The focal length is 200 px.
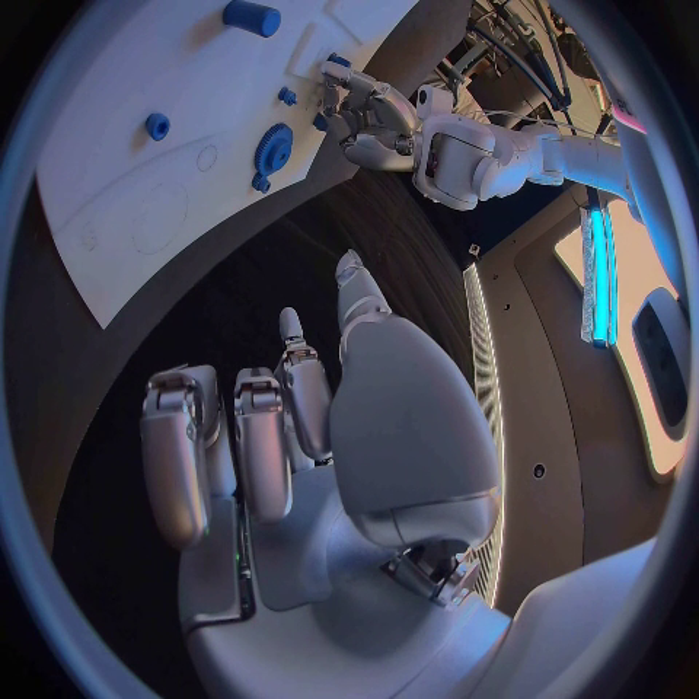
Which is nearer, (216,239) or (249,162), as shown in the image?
(249,162)

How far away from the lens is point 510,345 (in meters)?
1.306

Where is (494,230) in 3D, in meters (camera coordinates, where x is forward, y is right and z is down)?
(2.117, 2.136, -1.362)

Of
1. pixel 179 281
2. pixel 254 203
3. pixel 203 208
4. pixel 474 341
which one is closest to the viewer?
pixel 203 208

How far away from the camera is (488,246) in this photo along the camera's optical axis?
223.0cm

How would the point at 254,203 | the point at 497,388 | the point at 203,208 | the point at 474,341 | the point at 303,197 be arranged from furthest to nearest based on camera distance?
the point at 474,341 > the point at 497,388 > the point at 303,197 > the point at 254,203 > the point at 203,208

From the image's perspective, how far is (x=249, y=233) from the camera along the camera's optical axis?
1.057 ft

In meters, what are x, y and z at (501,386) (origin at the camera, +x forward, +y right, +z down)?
(1.205, 1.200, 0.224)

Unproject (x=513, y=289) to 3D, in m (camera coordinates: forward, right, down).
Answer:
(1.547, 1.745, -0.506)

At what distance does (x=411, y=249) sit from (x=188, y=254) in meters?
1.717

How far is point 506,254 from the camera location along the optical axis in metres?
1.903

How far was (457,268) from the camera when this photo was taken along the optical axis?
7.869ft

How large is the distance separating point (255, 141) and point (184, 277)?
6.66 inches

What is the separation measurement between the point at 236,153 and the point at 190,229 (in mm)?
85

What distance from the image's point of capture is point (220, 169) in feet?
0.487

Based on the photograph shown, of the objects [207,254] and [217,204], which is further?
[207,254]

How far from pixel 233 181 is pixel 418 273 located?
155.4 centimetres

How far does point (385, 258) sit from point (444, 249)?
165.1 cm

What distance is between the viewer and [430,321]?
4.418 ft

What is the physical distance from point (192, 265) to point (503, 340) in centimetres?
199.1

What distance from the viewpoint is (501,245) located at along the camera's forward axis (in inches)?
81.17

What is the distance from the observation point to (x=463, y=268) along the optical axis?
2.450 metres

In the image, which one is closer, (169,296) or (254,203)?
(169,296)
